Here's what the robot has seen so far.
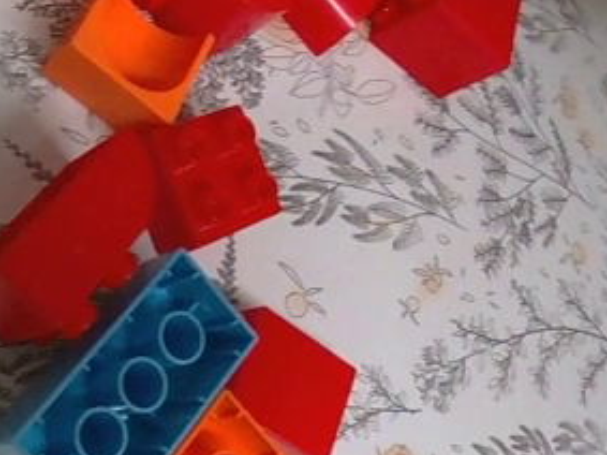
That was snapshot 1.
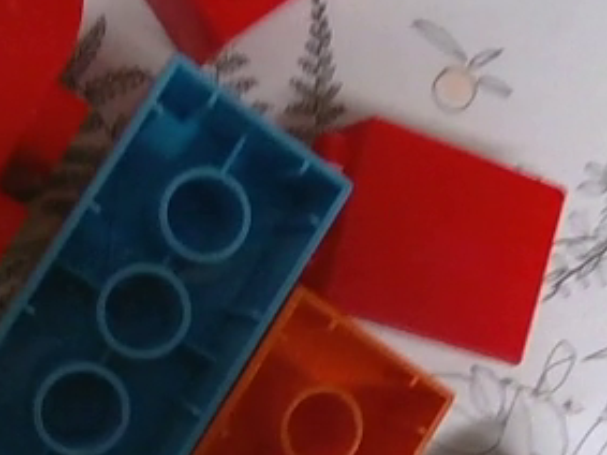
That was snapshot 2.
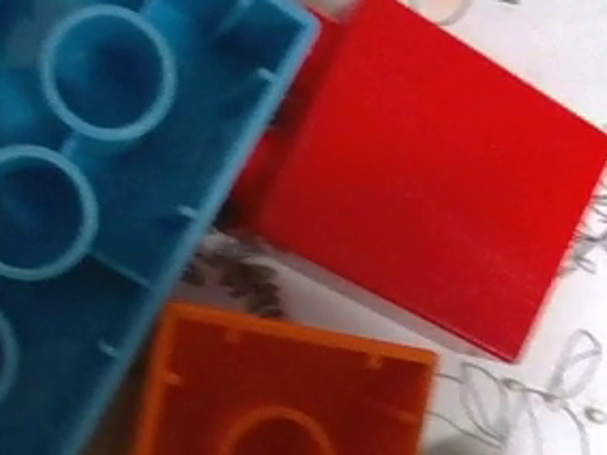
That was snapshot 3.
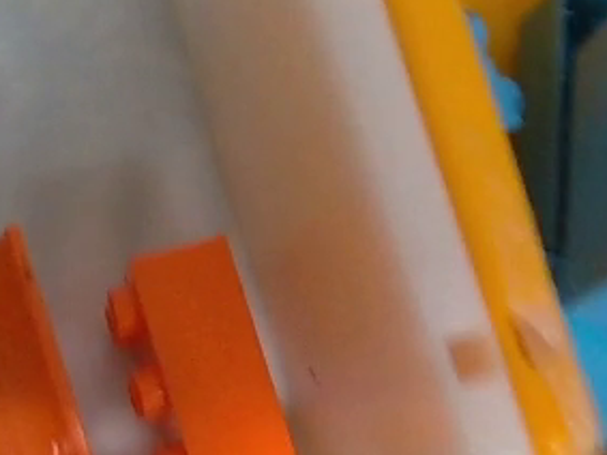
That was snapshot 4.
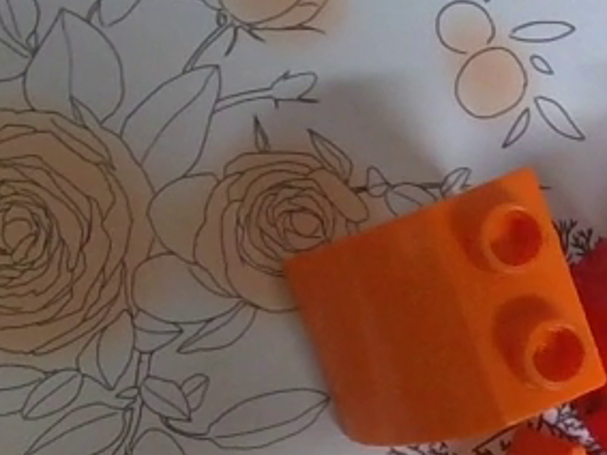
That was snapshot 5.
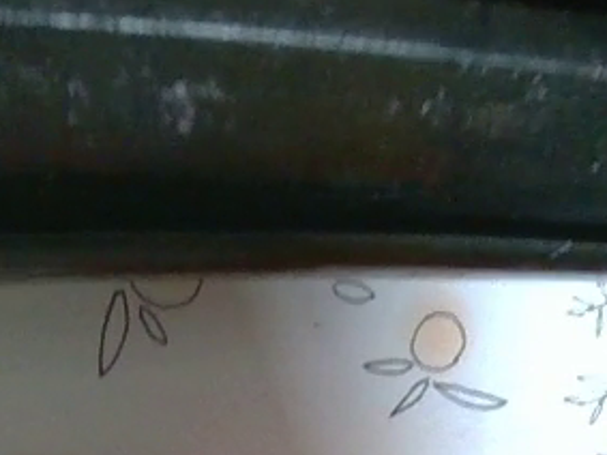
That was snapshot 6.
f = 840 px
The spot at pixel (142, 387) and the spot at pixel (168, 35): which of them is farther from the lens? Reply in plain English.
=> Measured from the camera, the farther of the spot at pixel (142, 387) and the spot at pixel (168, 35) is the spot at pixel (142, 387).
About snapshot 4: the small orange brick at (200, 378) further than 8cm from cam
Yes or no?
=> yes
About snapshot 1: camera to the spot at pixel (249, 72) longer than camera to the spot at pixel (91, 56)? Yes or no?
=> yes
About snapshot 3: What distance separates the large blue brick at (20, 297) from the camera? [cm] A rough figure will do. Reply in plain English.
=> The estimated depth of the large blue brick at (20, 297) from the camera is 9cm.
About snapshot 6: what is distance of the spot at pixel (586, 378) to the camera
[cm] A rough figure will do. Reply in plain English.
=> From where the picture was taken, the spot at pixel (586, 378) is about 12cm away.
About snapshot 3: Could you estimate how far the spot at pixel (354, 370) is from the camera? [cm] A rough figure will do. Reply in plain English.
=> Looking through the camera, the spot at pixel (354, 370) is about 9cm away.
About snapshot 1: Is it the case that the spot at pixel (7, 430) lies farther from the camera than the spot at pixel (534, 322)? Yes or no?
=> no
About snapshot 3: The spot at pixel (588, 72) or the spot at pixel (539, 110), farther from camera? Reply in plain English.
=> Between the spot at pixel (588, 72) and the spot at pixel (539, 110), the more distant from the lens is the spot at pixel (588, 72).
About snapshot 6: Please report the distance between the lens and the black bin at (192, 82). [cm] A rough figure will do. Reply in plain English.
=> Along the camera's viewing axis, the black bin at (192, 82) is 6cm out.
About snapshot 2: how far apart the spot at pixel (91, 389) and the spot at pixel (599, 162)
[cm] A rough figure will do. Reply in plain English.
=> A straight line from the spot at pixel (91, 389) to the spot at pixel (599, 162) would be 11cm long.
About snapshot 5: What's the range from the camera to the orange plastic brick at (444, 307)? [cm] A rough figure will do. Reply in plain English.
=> Relative to the camera, the orange plastic brick at (444, 307) sits at a depth of 11cm.
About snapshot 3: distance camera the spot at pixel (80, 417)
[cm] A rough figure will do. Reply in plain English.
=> Along the camera's viewing axis, the spot at pixel (80, 417) is 8cm out.
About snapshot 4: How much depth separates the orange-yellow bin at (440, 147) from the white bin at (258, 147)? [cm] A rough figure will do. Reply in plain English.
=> Relative to the orange-yellow bin at (440, 147), the white bin at (258, 147) is further back by 5cm.
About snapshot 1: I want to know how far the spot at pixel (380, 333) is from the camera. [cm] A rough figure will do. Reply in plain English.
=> The photo places the spot at pixel (380, 333) at a depth of 28cm.
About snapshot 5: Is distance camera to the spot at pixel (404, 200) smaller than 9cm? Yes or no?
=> no
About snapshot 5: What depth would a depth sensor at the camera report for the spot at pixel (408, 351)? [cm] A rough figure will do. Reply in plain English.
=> Relative to the camera, the spot at pixel (408, 351) sits at a depth of 12cm.
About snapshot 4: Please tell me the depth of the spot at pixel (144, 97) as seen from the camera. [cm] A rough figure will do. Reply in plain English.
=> Looking through the camera, the spot at pixel (144, 97) is about 20cm away.
